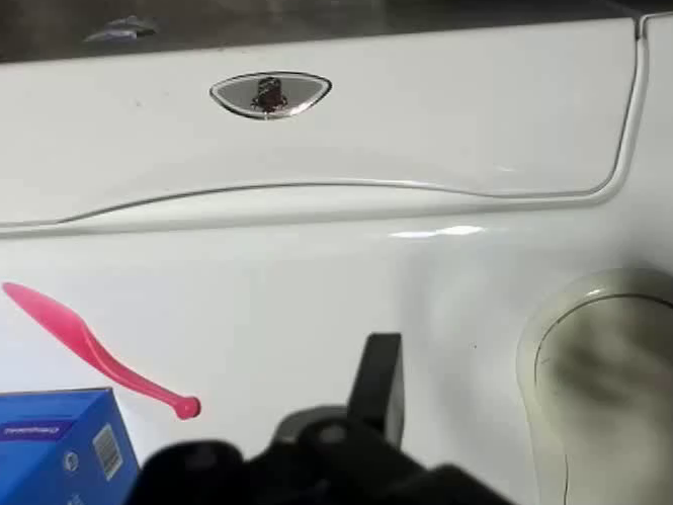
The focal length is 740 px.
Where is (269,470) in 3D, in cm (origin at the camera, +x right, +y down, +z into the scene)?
(-1.0, 3.4, 11.7)

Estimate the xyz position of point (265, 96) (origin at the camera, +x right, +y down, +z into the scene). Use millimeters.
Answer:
(-49, -112, 556)

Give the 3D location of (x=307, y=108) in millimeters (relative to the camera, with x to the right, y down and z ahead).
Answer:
(-19, -103, 547)

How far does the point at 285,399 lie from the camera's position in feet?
2.049

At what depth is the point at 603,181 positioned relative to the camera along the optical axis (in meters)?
0.497

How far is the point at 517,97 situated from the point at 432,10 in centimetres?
86.0

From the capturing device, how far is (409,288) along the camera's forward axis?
0.558m

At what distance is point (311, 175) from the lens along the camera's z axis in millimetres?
551

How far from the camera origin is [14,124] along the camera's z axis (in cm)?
61.0

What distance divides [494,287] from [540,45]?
176 mm

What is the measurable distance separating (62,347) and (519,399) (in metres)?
0.376

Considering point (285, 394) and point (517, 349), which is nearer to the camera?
point (517, 349)

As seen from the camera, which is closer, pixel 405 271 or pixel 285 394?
pixel 405 271

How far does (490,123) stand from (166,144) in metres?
0.239

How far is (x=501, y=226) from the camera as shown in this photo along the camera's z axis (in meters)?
0.521

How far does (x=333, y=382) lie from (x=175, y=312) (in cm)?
13.6

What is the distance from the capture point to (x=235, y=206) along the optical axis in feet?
1.874

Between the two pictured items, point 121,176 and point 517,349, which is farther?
point 121,176

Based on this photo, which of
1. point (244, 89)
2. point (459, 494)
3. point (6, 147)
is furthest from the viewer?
point (6, 147)

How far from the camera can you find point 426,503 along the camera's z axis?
91 millimetres

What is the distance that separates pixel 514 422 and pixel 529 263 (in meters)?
0.137

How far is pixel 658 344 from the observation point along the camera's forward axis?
1.698ft

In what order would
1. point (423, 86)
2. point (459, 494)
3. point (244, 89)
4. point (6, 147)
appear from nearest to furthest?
point (459, 494)
point (423, 86)
point (244, 89)
point (6, 147)
